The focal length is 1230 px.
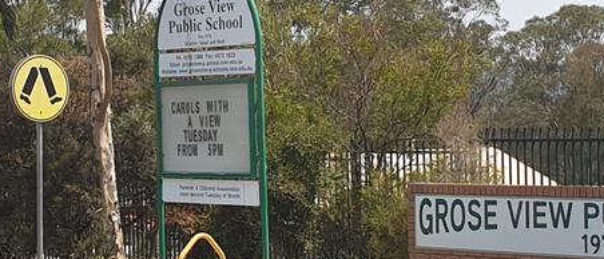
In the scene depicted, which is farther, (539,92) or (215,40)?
(539,92)

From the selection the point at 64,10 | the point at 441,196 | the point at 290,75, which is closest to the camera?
the point at 441,196

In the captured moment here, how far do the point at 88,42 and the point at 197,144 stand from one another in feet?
8.73

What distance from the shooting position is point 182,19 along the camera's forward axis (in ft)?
52.8

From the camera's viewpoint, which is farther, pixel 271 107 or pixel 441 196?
pixel 271 107

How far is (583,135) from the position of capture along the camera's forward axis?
14147mm

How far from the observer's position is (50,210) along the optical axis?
60.1 ft

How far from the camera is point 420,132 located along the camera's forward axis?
19099 mm

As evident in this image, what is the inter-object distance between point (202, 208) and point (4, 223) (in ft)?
10.3

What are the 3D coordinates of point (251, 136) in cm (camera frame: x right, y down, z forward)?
(-62, 9, 1526)

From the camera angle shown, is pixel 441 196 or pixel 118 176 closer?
pixel 441 196

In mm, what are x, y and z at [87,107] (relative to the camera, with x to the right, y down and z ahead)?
(-3159, -324, 18333)

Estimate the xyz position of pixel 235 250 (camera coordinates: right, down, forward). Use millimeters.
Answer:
(-928, 1699, 17363)

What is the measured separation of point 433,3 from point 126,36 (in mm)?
36466

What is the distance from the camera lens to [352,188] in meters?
16.8

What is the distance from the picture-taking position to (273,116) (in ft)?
60.0

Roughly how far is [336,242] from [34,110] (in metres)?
5.59

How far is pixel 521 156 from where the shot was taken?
50.1ft

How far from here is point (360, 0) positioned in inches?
2327

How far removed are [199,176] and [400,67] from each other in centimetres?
406

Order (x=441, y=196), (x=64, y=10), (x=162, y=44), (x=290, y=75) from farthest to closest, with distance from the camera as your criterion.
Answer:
(x=64, y=10), (x=290, y=75), (x=162, y=44), (x=441, y=196)

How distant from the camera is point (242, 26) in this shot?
50.5 feet

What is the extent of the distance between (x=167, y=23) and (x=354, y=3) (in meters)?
43.3
